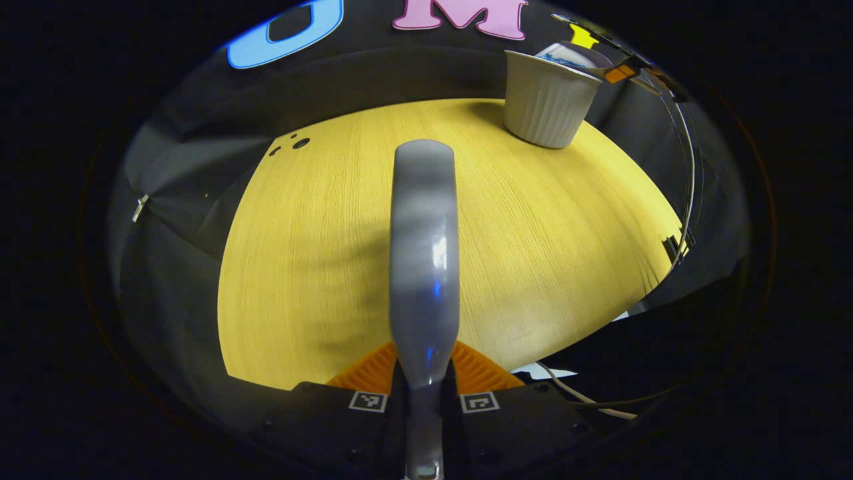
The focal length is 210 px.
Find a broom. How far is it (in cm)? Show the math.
Position in the image: (424, 254)
Edge pixels: (390, 309), (459, 309)
Span in the image = 459 − 390 = 69 px
Physical span ≈ 3.8 cm
Distance = focal length × physical span / span in the image = 210 × 3.8 / 69 = 11.6 cm
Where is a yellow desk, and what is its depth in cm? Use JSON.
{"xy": [533, 254], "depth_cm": 27.7}
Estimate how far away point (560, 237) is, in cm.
28.8
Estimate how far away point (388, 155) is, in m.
0.40
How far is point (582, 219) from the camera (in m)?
0.30
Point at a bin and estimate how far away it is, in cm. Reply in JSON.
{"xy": [545, 100], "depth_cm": 28.4}
